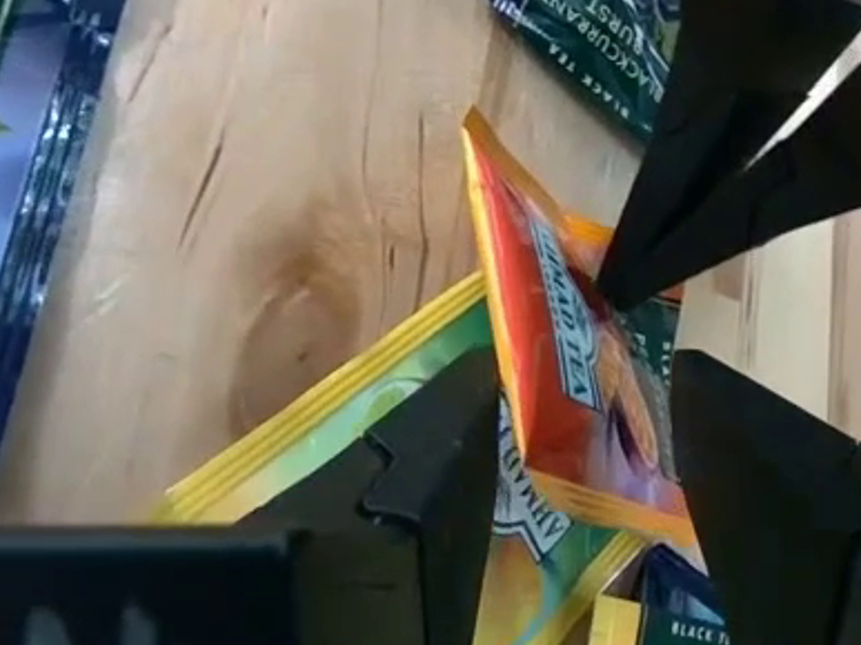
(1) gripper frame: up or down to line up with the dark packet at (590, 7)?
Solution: Up.
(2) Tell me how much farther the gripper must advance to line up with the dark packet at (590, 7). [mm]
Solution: About 69 mm.
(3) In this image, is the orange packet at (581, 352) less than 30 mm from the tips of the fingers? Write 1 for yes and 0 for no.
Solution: 1
